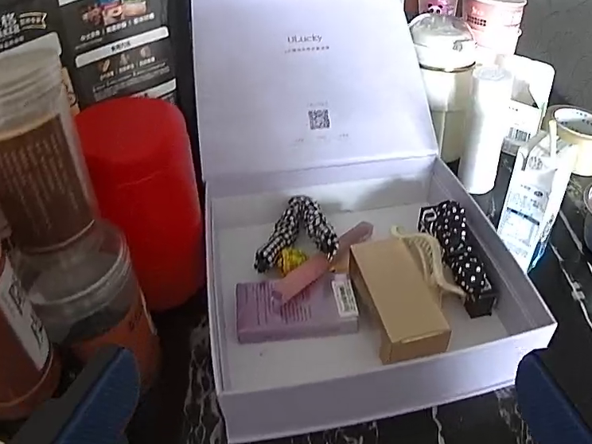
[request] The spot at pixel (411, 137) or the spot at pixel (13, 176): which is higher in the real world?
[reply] the spot at pixel (13, 176)
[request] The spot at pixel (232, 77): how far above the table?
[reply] 12.5 centimeters
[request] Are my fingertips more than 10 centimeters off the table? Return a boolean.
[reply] true
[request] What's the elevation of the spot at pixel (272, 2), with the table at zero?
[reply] 18.1 centimeters
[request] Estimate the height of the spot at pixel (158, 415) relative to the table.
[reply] 0.0 centimeters
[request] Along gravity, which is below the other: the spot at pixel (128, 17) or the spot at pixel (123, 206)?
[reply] the spot at pixel (123, 206)
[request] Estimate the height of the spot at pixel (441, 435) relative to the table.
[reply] 0.0 centimeters
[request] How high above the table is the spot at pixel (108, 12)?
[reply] 21.2 centimeters
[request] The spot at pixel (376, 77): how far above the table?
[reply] 11.8 centimeters
